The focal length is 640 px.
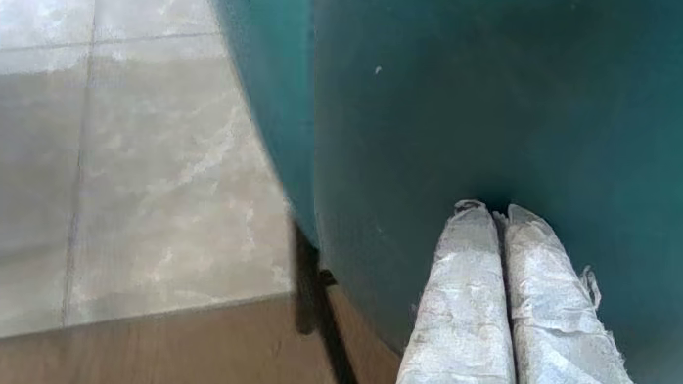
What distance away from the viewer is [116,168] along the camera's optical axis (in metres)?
1.039

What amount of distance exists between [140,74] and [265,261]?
18.15 inches

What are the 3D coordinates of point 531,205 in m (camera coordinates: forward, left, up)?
(0.136, -0.042, -0.003)

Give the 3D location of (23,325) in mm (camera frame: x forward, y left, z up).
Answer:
(865, 398, -173)

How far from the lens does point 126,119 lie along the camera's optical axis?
110.9 cm

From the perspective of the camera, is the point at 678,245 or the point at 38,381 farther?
the point at 38,381

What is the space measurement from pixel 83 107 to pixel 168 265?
363 millimetres

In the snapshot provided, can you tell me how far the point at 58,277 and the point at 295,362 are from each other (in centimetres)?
34.8

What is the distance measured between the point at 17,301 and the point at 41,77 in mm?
448

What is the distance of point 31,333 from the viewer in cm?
85.8

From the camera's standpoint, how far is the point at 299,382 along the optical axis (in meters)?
0.791

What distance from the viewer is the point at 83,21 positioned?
4.205ft

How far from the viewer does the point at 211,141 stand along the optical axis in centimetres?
107.2

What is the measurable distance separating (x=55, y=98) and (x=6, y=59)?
14.3cm

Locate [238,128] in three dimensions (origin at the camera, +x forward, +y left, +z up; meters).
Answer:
(1.086, 0.160, 0.099)

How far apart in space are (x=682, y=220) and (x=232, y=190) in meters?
0.904

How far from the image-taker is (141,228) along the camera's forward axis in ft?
3.150

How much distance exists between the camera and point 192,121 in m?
1.103

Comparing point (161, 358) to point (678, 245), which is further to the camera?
point (161, 358)

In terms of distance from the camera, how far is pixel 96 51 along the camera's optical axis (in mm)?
1223
